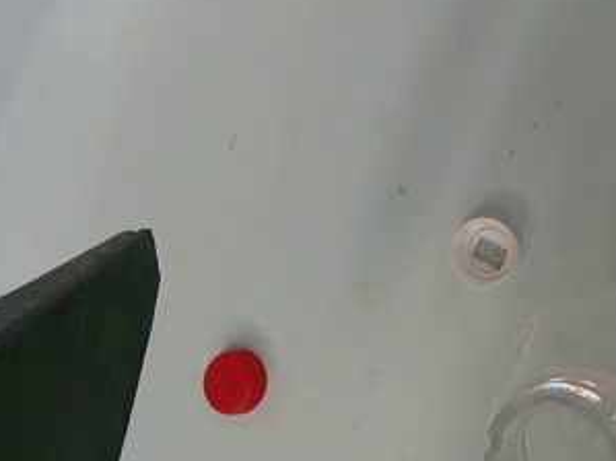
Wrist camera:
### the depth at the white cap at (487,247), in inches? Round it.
15

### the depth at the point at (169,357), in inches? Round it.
18

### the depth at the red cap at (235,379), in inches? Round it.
17

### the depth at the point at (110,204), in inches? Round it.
19

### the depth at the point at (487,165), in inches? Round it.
15

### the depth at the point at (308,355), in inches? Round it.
16

